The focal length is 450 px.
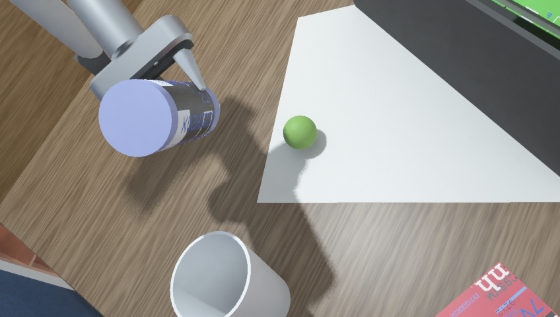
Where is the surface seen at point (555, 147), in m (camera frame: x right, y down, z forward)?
(0.232, -0.009, 0.378)

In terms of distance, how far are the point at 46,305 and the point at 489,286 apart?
0.780m

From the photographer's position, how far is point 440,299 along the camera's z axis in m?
0.411

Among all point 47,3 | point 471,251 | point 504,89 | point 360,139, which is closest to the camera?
point 504,89

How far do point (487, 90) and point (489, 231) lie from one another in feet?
0.435

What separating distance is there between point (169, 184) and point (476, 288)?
1.418 ft

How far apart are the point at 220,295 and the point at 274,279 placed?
0.226 ft

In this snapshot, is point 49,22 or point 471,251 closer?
point 471,251

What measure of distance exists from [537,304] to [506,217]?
0.295ft

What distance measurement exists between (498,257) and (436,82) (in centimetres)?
21.1

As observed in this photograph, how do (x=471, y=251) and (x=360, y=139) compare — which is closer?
(x=471, y=251)

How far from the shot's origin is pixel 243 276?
49.7 centimetres

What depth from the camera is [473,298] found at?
37.4 cm

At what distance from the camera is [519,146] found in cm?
44.2

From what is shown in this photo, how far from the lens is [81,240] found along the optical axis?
685mm

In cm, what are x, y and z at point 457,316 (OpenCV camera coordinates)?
(14.8, 13.1, 37.3)

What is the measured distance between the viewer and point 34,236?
0.747 m

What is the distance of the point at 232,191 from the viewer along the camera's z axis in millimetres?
589

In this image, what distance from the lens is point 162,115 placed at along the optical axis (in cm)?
36.9

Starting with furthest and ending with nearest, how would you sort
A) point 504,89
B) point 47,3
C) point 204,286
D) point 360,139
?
point 47,3 → point 360,139 → point 204,286 → point 504,89

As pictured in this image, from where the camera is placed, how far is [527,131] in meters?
0.407

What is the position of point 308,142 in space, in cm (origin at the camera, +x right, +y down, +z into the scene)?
(3.5, -1.9, 54.0)

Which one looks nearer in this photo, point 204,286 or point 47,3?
point 204,286
